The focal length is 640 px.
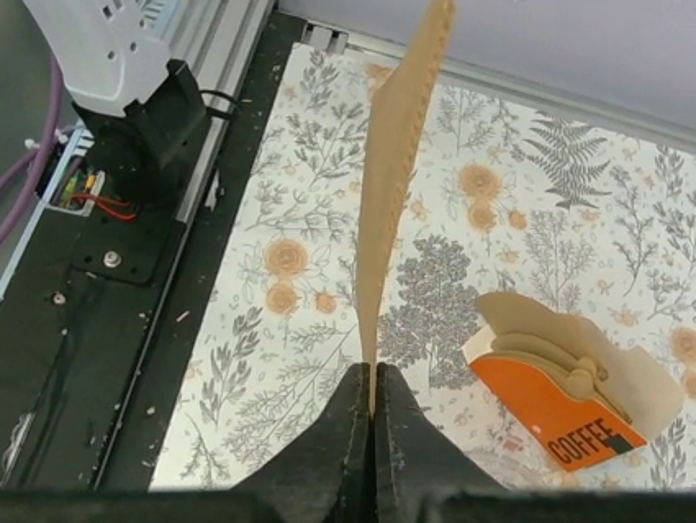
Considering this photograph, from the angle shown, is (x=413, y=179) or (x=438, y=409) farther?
(x=413, y=179)

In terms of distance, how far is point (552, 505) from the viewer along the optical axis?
32mm

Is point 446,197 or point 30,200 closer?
point 30,200

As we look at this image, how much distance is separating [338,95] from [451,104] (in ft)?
0.410

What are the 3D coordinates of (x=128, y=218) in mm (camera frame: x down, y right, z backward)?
(-37, -194, -582)

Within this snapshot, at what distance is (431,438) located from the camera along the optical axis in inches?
3.80

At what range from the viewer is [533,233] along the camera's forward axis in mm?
651

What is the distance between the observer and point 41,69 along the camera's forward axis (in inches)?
25.52

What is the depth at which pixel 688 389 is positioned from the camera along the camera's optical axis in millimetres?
597

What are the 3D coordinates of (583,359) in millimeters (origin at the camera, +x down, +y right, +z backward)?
(75, 180, -476)

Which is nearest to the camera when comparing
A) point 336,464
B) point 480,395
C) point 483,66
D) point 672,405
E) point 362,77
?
point 336,464

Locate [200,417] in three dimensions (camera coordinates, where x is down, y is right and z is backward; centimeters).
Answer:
(12.8, -12.1, -52.6)

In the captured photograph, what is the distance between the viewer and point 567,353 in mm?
491

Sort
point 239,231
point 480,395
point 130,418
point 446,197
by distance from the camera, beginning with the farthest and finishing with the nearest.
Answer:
1. point 446,197
2. point 239,231
3. point 480,395
4. point 130,418

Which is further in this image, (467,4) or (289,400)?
(467,4)

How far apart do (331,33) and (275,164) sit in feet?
0.679

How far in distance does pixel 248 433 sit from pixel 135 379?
0.343ft

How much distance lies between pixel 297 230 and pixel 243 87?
0.590ft

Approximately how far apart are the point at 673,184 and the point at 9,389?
69.0 centimetres

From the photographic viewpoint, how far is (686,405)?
590 mm

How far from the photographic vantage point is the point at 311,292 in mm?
589

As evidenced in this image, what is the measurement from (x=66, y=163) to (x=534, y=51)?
52.7 centimetres

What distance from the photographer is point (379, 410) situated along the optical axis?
0.111m
